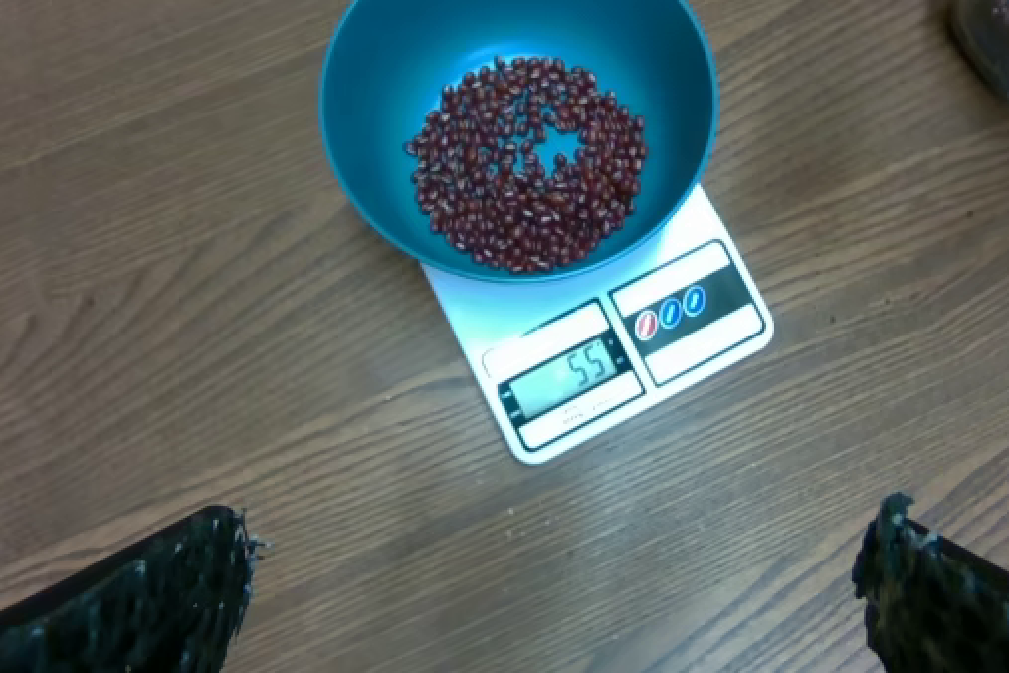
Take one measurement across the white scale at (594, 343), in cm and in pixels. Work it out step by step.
Real size ≈ 15.3 cm
Edges: (471, 371), (731, 241)
Size in the image = √((731 − 471)² + (371 − 241)²) = 291 px
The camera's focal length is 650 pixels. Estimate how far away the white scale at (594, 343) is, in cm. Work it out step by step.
Depth = focal length × real size / size in the image = 650 × 15.3 / 291 = 34.2 cm
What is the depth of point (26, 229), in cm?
36.2
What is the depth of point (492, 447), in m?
0.340
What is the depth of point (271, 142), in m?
0.376
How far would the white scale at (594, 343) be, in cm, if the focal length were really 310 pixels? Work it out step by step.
Depth = focal length × real size / size in the image = 310 × 15.3 / 291 = 16.3 cm
